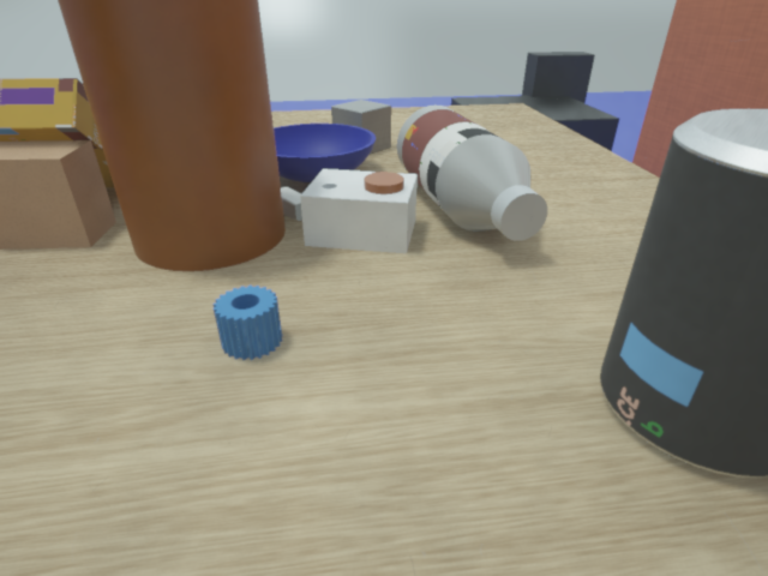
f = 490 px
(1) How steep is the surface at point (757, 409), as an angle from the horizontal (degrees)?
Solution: 90
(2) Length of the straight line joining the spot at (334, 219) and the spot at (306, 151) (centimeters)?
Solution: 19
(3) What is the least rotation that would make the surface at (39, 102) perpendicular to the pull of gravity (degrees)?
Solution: 51
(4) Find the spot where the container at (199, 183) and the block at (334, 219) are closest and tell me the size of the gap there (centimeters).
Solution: 2
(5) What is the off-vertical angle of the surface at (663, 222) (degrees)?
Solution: 0
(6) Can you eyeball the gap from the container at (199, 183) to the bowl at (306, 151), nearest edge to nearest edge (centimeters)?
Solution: 4
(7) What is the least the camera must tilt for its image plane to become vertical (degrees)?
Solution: 32
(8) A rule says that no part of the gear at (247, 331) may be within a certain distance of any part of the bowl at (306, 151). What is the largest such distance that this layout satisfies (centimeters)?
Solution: 18
